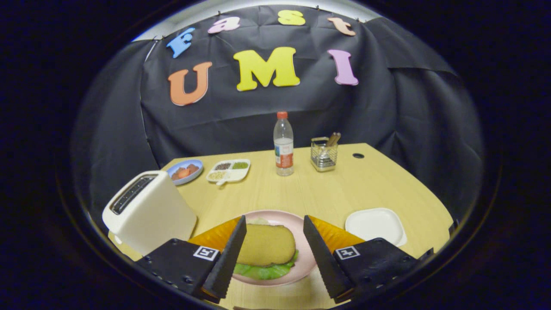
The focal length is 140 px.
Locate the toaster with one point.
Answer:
(148, 210)

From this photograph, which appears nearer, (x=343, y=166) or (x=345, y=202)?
(x=345, y=202)

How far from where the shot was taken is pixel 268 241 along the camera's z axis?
19.8cm

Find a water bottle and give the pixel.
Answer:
[283, 144]

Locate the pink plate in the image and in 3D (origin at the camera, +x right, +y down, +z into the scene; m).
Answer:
(301,254), at (0.040, 0.198, 0.188)

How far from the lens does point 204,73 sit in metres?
0.574

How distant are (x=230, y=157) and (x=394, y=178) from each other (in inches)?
29.36

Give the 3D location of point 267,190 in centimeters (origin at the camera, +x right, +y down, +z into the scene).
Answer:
(-3.8, 11.0, 41.0)

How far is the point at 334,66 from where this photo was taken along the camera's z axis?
23.98 inches

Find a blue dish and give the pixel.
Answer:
(185,171)

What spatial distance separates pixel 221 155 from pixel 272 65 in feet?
2.164

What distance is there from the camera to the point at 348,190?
367 millimetres

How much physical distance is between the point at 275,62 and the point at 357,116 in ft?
2.102

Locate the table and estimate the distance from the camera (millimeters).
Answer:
(301, 189), 401 millimeters

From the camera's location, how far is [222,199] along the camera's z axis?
0.370m

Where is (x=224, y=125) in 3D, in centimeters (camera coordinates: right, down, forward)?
(-31.9, -21.7, 74.7)

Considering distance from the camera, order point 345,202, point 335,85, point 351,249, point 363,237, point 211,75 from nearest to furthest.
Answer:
point 351,249 → point 363,237 → point 345,202 → point 211,75 → point 335,85

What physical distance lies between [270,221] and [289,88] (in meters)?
0.746

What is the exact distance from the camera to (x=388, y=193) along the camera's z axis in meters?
0.313

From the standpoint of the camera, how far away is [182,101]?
24.67 inches

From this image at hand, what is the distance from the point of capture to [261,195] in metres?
0.385

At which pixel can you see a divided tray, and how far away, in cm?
(228, 170), 50.2 cm

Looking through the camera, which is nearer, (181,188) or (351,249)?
(351,249)
